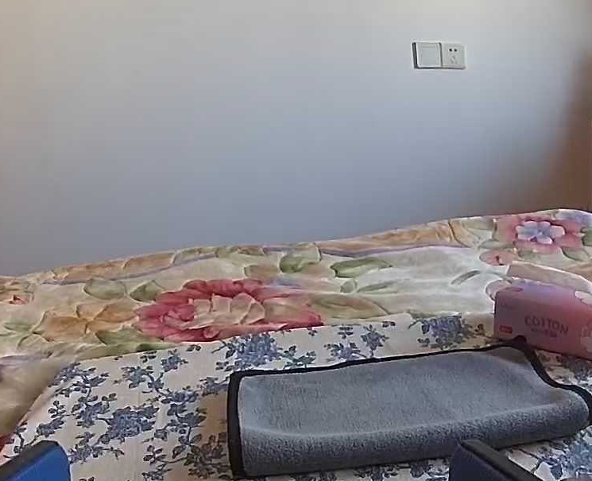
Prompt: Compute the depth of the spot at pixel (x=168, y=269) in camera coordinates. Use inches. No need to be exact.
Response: 40 in

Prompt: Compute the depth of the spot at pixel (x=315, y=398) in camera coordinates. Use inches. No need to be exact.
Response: 20 in

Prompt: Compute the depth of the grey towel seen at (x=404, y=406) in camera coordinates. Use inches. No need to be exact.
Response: 19 in

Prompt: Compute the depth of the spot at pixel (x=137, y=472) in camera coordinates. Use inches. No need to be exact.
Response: 16 in

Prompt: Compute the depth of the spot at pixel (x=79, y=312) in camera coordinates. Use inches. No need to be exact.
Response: 34 in

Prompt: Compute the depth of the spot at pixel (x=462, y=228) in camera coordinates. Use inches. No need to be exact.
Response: 44 in

